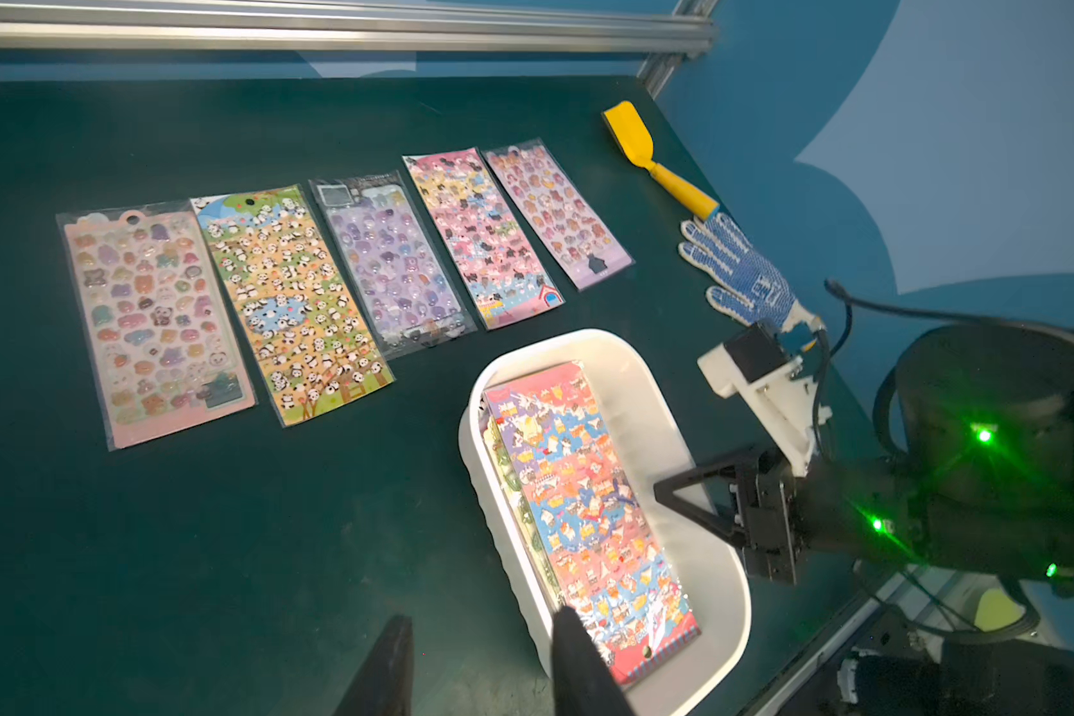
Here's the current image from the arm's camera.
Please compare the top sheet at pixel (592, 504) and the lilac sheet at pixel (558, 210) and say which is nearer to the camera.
the top sheet

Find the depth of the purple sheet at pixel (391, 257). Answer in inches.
around 16.7 in

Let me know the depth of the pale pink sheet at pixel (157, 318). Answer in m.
around 0.339 m

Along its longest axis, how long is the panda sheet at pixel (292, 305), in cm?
around 21.2 cm

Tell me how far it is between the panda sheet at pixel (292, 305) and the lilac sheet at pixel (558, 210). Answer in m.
around 0.322 m

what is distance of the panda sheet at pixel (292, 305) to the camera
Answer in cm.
around 37.7 cm

